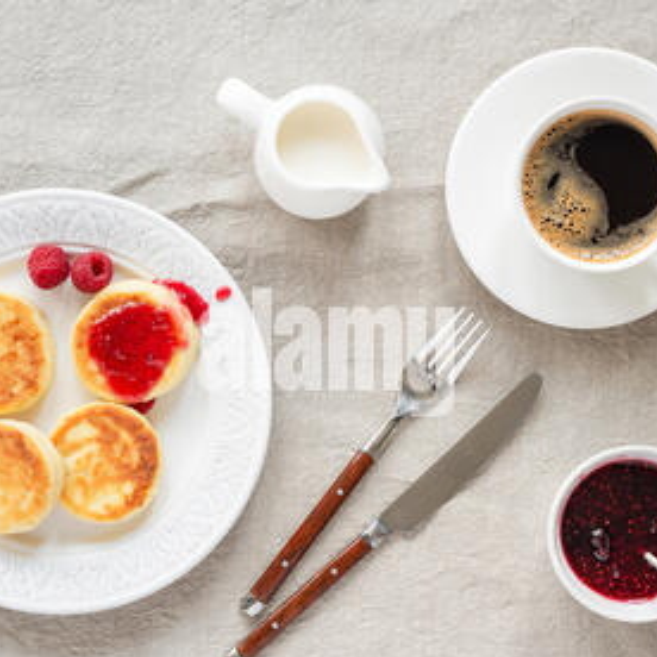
The real-world length of the silver fork at (408, 403) comes to approximately 208 mm.
The cottage cheese pancake at (134, 341) has a width of 67 mm.
From the viewpoint of this photo, the white ceramic plate at (184, 415) is 835 mm away.
